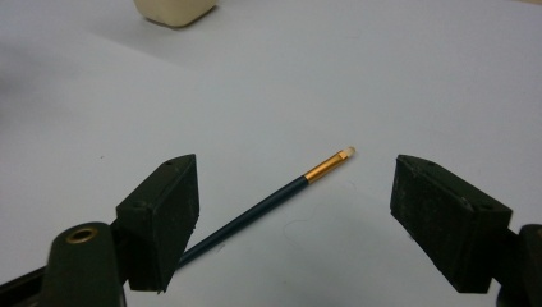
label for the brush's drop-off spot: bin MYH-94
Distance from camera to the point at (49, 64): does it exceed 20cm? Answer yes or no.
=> yes
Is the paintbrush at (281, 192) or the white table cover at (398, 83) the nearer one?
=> the paintbrush
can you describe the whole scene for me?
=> a thin brush with a dark handle and a gold-coloured metal collar lies on a plain white surface, between two dark gripper fingers. part of a pale yellowish object shows at the top edge of the photo.
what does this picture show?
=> it shows a dark-handled brush lying on a white surface with a gripper's two fingers around it.
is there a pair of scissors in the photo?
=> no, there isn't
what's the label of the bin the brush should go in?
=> MYH-94
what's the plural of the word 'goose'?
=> geese
